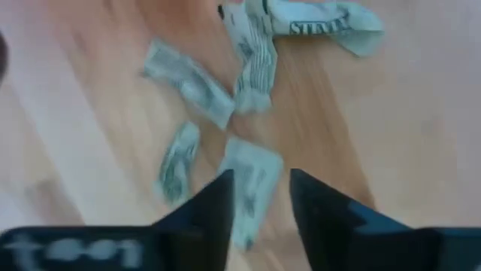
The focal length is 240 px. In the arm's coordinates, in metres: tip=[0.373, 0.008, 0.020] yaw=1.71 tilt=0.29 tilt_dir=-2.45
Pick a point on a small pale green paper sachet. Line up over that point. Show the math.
Small pale green paper sachet: at (170, 184)
Going straight down, the gripper lands at: (268, 166)
Error right in the image ≈ -0.054 m
Error up in the image ≈ -0.011 m
Image right, in the arm's axes = (cos(yaw), sin(yaw)) = (cos(1.71), sin(1.71)) = (-0.139, 0.990)
Image up, in the arm's axes = (-sin(yaw), cos(yaw)) = (-0.990, -0.139)
Move = error right * image right + error up * image up = -0.054 * (-0.139, 0.990) + (-0.011) * (-0.990, -0.139) = (0.018, -0.052) m
Target = tip + move = (0.373, 0.008) + (0.018, -0.052) = (0.391, -0.044) m
Length of the move = sqrt(0.018^2 + (-0.052)^2) = 0.055 m
Lined up before moving (within 0.02 m)? 0.055 >= 0.02, so no
